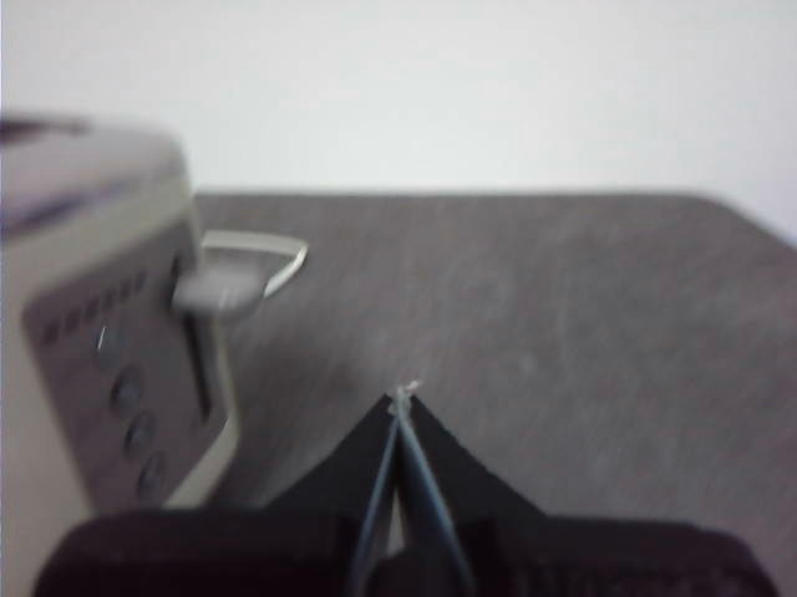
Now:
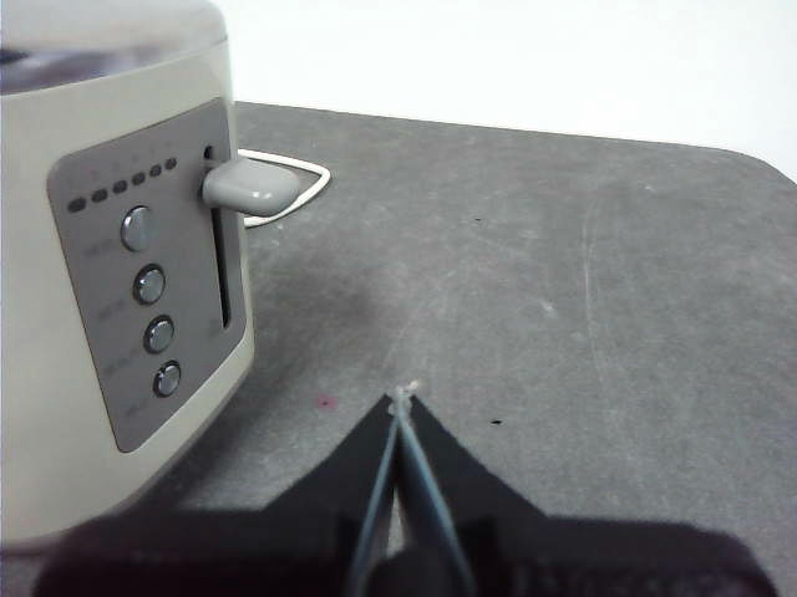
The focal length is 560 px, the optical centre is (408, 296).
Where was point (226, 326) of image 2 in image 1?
[207, 417]
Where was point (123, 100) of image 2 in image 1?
[91, 232]
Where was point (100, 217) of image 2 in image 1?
[73, 346]
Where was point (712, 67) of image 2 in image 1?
[658, 117]
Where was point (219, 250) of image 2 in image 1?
[194, 351]
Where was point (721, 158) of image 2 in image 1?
[680, 199]
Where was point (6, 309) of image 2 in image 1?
out of view
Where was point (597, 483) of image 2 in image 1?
hidden
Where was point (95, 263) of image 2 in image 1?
[72, 383]
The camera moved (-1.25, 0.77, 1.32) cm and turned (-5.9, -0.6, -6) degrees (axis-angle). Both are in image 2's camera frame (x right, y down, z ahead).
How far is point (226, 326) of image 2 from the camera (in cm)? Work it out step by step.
In image 1: (207, 417)
Lens distortion: small
Without the rotation = (207, 417) rotated by (5.9, 0.6, 6) degrees = (208, 337)
Shift in x = 208 - 226 = -18 px
Pixels from centre = 208 - 408 = -200 px
Depth = (focal length * move right - pixels from centre * move ahead) / shift = (560 * (-1.25) - (-200) * 1.32) / (-18) = (-700 - (-264)) / (-18) = -436 / (-18) = 24.2 cm
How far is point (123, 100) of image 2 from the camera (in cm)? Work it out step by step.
In image 1: (91, 232)
Lens distortion: small
Without the rotation = (91, 232) rotated by (5.9, 0.6, 6) degrees = (104, 140)
Shift in y = 140 - 100 = 40 px
Pixels from centre = 140 - 296 = -156 px
Depth = (focal length * move down - pixels from centre * move ahead) / shift = (560 * 0.77 - (-156) * 1.32) / 40 = (431.2 - (-205.92)) / 40 = 637.12 / 40 = 15.9 cm
